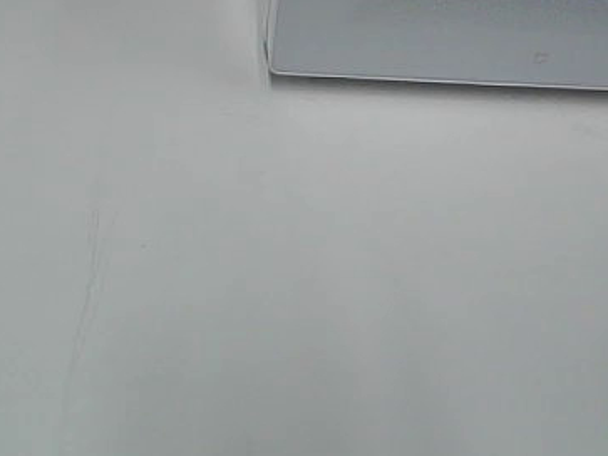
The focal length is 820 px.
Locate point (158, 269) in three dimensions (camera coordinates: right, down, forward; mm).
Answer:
(-77, 21, 437)

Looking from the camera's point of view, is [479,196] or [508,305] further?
[479,196]

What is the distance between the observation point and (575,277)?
0.460 m

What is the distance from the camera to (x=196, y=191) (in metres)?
0.473

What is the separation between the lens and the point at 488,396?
16.13 inches

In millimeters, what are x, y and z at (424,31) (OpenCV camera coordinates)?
(73, -119, 495)

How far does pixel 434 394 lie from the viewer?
16.04 inches

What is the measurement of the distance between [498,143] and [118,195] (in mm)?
237

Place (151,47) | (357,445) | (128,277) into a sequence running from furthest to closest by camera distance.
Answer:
(151,47) > (128,277) > (357,445)

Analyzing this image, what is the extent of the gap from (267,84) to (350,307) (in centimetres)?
17.7

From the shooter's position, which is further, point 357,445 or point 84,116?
point 84,116

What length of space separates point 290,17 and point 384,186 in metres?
0.115

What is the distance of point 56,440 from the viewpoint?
1.230ft

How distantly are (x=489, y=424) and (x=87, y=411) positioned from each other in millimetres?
187

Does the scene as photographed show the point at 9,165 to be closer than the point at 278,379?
No

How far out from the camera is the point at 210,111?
20.31 inches

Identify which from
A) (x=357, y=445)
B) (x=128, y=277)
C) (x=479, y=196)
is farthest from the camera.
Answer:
(x=479, y=196)

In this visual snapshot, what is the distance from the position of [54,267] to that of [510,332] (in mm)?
238

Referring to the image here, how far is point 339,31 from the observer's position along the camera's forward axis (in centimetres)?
49.0

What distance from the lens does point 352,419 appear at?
395mm

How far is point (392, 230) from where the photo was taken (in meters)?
0.469

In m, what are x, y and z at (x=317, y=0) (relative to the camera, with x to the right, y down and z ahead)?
(0.008, -0.131, 0.469)

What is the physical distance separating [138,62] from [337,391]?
0.262 metres
